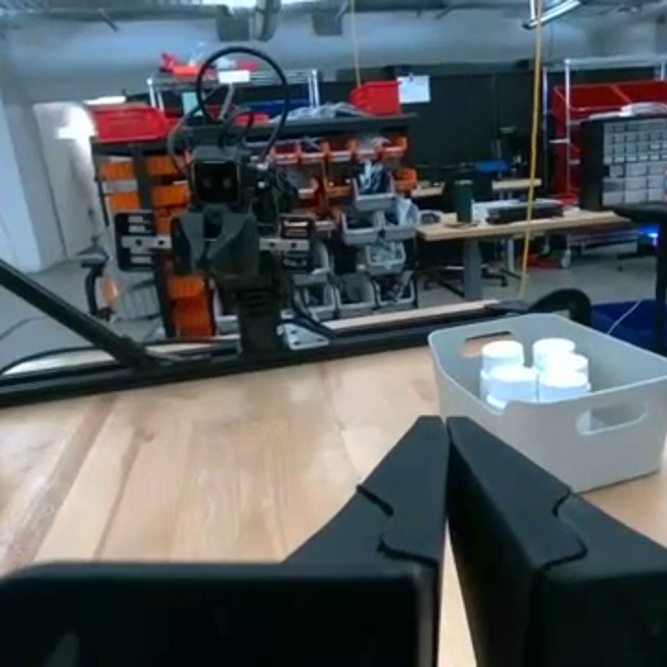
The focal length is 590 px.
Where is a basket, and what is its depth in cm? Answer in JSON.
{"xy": [604, 453], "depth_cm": 45.6}
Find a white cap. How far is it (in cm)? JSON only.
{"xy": [551, 345], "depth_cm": 54.5}
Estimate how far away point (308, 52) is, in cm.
463.7
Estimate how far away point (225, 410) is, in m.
0.65
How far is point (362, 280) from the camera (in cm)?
308.1
